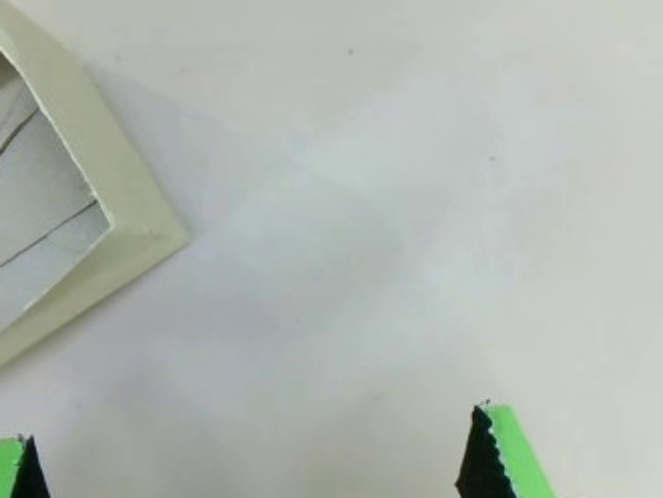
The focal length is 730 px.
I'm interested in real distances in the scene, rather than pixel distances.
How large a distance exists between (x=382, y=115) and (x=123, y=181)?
92mm

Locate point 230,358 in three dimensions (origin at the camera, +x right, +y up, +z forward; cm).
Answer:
(-3.3, -3.6, 23.4)

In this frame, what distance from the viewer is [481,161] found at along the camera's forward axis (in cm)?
24.0

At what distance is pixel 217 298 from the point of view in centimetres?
23.5

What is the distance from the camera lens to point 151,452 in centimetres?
23.1

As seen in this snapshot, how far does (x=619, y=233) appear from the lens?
240 millimetres

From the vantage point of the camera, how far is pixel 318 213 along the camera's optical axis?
238 millimetres

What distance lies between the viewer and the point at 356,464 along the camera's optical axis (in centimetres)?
23.2

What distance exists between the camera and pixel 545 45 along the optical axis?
244 mm

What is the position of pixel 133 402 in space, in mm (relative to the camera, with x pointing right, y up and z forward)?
(-65, -51, 232)

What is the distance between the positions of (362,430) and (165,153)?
11.3 cm

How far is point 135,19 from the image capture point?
24.1cm

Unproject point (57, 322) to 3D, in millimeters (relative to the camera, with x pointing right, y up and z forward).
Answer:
(-85, -23, 214)

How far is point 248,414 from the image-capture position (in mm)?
232

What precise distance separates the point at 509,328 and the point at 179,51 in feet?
0.475

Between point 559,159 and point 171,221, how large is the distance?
131mm

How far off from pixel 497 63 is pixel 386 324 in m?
0.097

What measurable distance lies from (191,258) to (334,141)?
0.061 m
